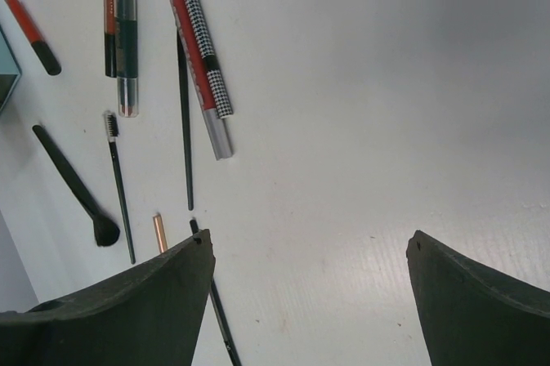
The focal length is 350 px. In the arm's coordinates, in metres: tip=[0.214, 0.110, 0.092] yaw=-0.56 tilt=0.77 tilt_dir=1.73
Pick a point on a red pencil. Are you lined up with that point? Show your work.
Red pencil: at (40, 48)
Where the gripper would land if lowered straight down: (386, 183)
Offset right in the picture ≈ -0.406 m
Offset up in the picture ≈ 0.090 m
Picture right, in the arm's axes = (cos(yaw), sin(yaw)) = (cos(-0.56), sin(-0.56)) = (0.847, -0.531)
Picture up, in the arm's axes = (-sin(yaw), cos(yaw)) = (0.531, 0.847)
Move = offset right * picture right + offset up * picture up = -0.406 * (0.847, -0.531) + 0.090 * (0.531, 0.847) = (-0.296, 0.292) m
Target = tip + move = (0.214, 0.110) + (-0.296, 0.292) = (-0.082, 0.402) m
Distance to move = sqrt((-0.296)^2 + 0.292^2) = 0.416 m
Lined up (within 0.02 m)? 0.416 >= 0.02, so no
